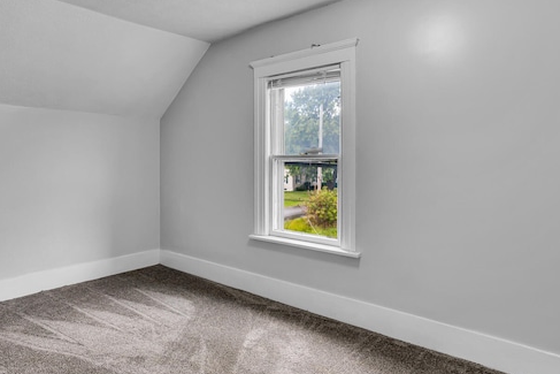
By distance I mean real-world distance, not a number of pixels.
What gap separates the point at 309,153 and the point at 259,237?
89 cm

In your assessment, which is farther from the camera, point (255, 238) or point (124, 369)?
point (255, 238)

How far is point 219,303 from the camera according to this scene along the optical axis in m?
3.34

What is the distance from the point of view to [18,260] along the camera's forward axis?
3.40 meters

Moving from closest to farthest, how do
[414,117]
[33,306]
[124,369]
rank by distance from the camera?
[124,369], [414,117], [33,306]

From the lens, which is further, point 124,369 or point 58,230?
point 58,230

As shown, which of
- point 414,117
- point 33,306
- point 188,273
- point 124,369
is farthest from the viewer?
point 188,273

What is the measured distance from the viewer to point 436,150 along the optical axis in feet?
8.52

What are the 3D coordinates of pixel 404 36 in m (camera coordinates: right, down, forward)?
(0.84, -1.03, 2.67)

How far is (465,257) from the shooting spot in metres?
2.51

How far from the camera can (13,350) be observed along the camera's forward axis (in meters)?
2.42

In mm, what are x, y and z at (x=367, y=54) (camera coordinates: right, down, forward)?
(630, -964, 2840)

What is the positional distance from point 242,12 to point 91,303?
9.07 feet

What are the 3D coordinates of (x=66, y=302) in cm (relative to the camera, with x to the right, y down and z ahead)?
(-186, 100, 328)

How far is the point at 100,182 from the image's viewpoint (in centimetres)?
399

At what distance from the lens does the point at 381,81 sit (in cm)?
279

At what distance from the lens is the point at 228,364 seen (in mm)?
2359

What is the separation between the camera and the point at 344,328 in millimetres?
2903

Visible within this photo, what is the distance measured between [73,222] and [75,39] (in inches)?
69.7

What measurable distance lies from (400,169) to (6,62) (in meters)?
3.17

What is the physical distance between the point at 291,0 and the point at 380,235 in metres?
1.86

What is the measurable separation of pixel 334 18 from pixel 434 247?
183 centimetres

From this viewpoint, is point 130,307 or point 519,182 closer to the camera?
point 519,182
